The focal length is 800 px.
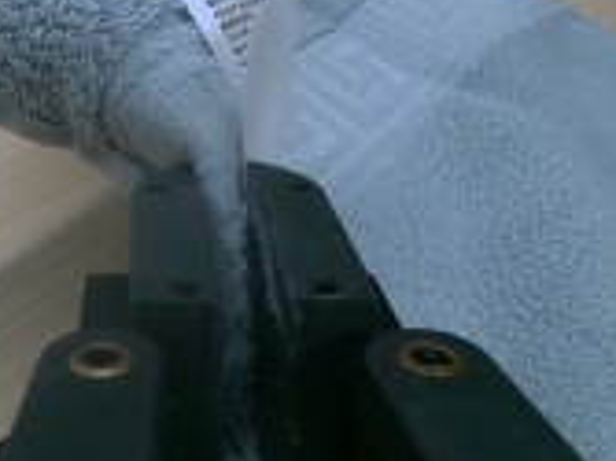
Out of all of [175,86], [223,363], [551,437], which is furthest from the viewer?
[175,86]

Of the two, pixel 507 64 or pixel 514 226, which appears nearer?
pixel 514 226

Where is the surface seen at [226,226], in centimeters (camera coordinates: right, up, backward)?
(-1.1, 0.1, -10.9)

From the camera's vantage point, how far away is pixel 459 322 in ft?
0.72

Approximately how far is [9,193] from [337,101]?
10.9 cm

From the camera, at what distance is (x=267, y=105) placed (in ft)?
0.50

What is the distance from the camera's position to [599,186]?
0.27 m

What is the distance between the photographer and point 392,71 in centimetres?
27.9

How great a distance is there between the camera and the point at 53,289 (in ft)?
0.62

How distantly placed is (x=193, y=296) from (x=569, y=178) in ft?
0.68

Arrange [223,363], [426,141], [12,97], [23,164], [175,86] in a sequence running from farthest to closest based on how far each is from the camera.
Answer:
[426,141]
[23,164]
[12,97]
[175,86]
[223,363]

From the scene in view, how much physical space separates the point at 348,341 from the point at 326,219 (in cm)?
2.0

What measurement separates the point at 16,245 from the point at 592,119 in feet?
0.66

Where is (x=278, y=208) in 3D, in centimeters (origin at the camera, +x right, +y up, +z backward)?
(-0.4, 0.3, -10.0)

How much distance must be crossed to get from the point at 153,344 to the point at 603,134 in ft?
0.81

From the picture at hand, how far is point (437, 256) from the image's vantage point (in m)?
0.23

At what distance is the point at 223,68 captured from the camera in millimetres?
127

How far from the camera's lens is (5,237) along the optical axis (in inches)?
7.68

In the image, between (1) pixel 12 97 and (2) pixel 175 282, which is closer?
(2) pixel 175 282

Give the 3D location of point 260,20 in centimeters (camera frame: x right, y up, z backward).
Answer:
(-0.9, 3.7, -14.2)

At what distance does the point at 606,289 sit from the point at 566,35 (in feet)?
0.43

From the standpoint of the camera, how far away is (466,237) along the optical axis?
239 mm

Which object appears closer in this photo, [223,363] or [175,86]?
[223,363]
